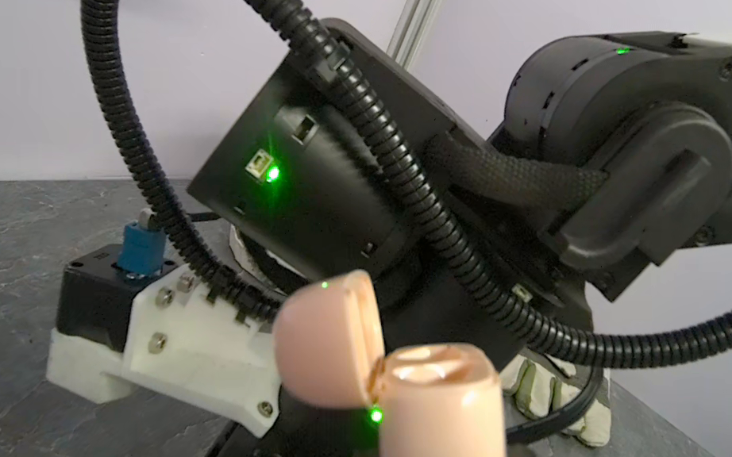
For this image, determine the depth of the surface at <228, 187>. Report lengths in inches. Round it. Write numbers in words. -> Six inches.
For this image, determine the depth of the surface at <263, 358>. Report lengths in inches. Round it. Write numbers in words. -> Eight inches.
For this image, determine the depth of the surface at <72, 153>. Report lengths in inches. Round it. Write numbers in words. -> Twenty-three inches.
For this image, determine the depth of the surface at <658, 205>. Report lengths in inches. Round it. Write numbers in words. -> Five inches.
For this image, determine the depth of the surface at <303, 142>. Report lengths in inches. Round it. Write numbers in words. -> Six inches.
